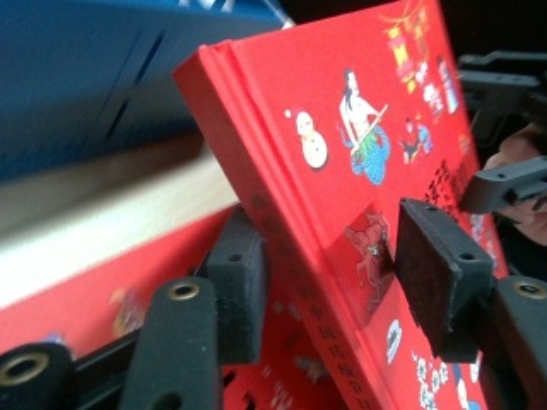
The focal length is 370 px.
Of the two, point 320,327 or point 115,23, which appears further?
point 115,23

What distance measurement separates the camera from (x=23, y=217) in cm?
15.2

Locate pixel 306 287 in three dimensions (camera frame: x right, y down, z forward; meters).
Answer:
(0.008, 0.019, 0.087)

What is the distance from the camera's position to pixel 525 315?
0.058 metres

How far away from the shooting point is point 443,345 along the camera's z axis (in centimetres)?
7.2

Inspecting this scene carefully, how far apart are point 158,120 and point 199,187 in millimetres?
43

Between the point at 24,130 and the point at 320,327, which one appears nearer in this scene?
the point at 320,327

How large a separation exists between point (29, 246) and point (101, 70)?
0.236 ft

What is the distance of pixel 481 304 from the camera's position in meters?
0.067

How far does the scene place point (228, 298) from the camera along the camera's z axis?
2.92 inches

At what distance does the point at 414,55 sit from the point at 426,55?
0.017 metres

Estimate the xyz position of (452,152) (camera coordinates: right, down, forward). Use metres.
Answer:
(0.095, -0.028, 0.189)

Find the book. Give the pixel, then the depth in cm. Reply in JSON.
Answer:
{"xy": [347, 171], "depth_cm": 9.7}

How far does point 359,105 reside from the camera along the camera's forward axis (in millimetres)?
111

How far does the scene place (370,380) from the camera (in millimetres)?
88

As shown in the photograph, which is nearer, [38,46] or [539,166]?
[38,46]

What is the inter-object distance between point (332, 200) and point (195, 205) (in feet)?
0.437

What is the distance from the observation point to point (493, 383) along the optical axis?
0.202 ft
